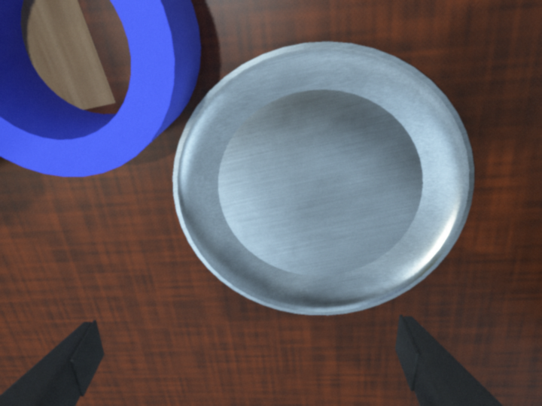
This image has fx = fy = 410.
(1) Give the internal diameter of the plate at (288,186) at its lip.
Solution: 16.0 cm
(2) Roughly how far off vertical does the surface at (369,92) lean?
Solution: 74 deg
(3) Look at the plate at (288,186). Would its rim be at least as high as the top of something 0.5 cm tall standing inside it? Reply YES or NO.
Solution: YES
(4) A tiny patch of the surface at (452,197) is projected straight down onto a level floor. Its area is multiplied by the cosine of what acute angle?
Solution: 24 deg
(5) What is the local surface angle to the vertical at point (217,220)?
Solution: 73 deg
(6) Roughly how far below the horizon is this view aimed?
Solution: 64 deg
